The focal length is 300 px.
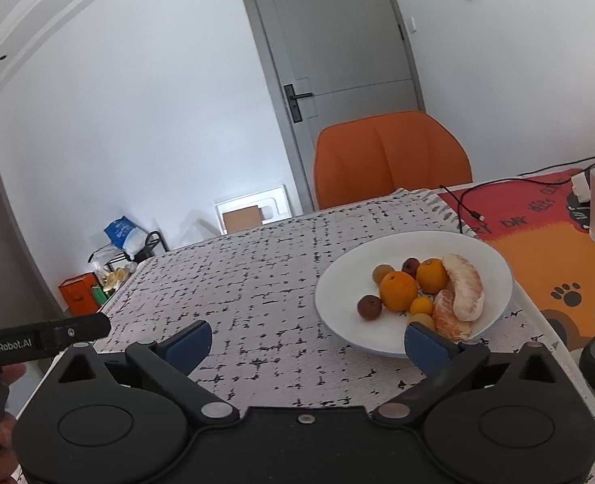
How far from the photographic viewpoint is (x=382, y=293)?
294 millimetres

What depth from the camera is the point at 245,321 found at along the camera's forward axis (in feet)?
1.186

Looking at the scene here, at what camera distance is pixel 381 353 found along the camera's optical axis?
213mm

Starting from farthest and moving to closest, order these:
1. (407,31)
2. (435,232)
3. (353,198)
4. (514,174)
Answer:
(407,31) > (514,174) > (353,198) > (435,232)

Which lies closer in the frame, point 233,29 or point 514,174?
point 514,174

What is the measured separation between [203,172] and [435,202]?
5.271 feet

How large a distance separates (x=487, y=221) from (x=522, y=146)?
2.210 ft

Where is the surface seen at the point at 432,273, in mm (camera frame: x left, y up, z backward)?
(-139, -32, -289)

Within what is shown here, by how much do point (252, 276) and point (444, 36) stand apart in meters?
1.361

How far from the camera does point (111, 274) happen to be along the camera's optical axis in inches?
76.13

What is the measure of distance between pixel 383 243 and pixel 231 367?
23.6cm

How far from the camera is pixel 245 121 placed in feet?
5.535

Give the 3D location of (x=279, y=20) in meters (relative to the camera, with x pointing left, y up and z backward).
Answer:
(0.113, 1.287, -1.415)

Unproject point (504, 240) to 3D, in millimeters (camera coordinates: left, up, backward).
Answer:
(-297, 5, -362)

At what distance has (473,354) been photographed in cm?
7.4

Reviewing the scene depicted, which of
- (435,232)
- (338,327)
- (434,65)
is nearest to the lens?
(338,327)

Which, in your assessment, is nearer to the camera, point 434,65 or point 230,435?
point 230,435

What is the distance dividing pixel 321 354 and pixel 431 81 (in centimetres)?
162.6

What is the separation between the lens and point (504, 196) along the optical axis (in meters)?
0.483

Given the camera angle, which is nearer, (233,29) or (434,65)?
(434,65)

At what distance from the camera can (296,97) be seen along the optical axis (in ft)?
5.293

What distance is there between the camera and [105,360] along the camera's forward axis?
7.4 centimetres

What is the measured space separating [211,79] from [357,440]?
6.260ft
